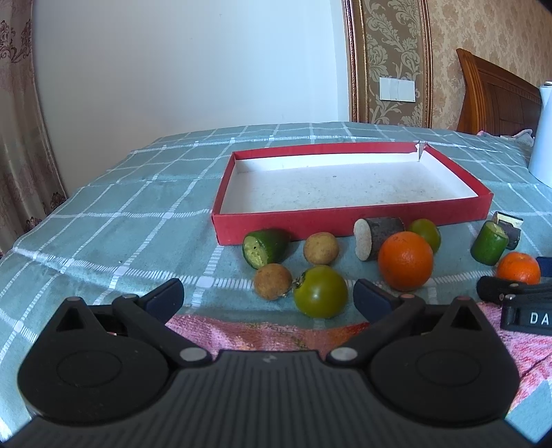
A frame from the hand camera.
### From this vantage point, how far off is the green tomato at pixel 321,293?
around 0.150 m

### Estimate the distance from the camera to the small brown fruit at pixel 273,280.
around 0.172 m

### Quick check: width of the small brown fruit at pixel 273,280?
around 0.027 m

